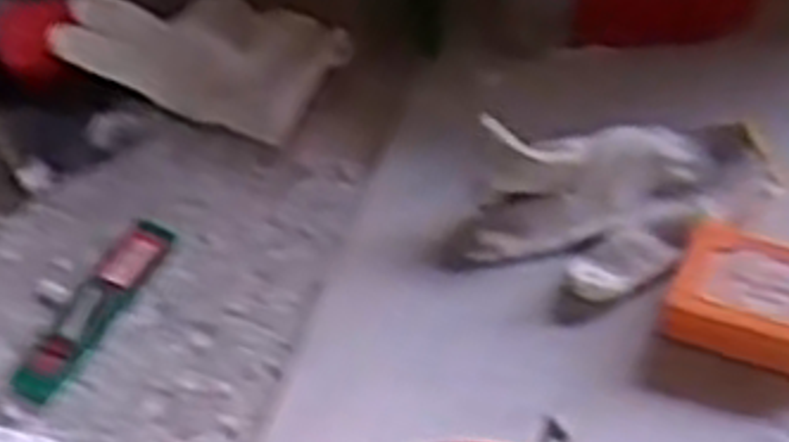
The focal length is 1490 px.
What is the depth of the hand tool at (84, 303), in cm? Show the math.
Opposite edges: (158, 224), (18, 402)
Real size parallel to the image plane ≈ 11.4 cm
Apparent size = √((158 − 18)² + (402 − 224)²) = 226 px
Distance = focal length × real size ÷ apparent size = 1490 × 11.4 ÷ 226 = 75.2 cm
